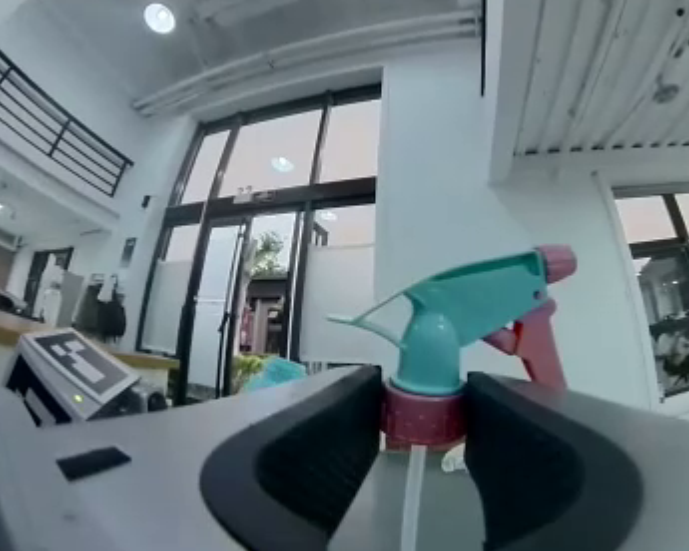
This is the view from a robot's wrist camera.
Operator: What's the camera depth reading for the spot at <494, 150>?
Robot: 2.09 metres.
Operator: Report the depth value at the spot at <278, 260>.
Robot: 3.70 metres.
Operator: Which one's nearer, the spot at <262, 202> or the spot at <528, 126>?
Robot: The spot at <528, 126>.
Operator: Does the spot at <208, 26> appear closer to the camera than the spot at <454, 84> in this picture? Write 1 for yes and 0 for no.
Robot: 0
